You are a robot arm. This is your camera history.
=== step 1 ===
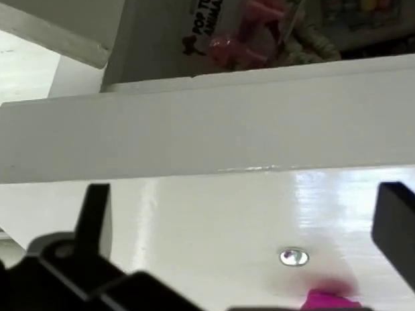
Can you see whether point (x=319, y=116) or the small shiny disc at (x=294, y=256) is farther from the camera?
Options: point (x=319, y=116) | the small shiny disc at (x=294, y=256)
the small shiny disc at (x=294, y=256)

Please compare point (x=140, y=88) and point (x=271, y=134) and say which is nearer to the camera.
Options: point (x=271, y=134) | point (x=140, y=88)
point (x=271, y=134)

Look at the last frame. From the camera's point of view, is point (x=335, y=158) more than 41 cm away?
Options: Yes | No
No

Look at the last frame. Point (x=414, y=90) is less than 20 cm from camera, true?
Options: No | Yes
No

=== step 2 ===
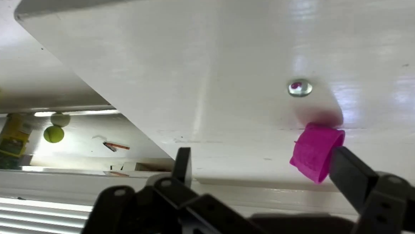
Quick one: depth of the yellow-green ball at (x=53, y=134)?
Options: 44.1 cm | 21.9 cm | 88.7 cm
88.7 cm

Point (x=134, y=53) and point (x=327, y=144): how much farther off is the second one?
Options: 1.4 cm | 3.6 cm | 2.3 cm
3.6 cm

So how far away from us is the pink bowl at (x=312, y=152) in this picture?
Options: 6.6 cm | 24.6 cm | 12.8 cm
24.6 cm

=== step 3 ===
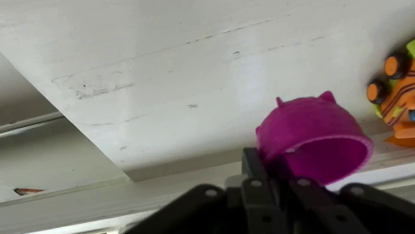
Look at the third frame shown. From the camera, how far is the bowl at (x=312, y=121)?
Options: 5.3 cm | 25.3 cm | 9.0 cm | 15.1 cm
15.1 cm

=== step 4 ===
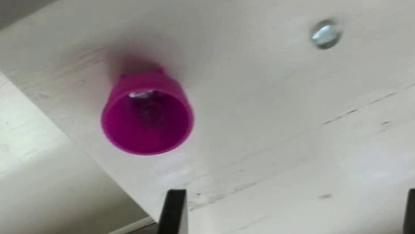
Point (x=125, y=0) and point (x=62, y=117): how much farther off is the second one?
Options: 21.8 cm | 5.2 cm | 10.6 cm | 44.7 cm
5.2 cm

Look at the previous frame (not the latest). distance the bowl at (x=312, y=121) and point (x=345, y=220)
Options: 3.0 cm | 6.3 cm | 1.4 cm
6.3 cm

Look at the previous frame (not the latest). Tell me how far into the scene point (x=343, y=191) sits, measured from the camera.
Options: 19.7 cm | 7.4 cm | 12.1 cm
12.1 cm

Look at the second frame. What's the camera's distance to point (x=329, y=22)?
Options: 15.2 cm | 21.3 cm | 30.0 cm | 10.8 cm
15.2 cm

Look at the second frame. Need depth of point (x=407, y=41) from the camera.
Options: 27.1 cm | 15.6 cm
15.6 cm

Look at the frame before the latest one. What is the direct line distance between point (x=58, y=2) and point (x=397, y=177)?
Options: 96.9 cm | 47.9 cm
47.9 cm

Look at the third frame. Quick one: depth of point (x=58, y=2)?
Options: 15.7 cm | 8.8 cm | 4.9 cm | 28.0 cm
28.0 cm

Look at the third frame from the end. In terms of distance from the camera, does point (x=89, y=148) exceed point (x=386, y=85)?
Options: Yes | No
Yes

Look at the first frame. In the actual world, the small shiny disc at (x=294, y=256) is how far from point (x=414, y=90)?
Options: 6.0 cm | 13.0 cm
13.0 cm

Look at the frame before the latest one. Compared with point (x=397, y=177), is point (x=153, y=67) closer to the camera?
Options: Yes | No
Yes

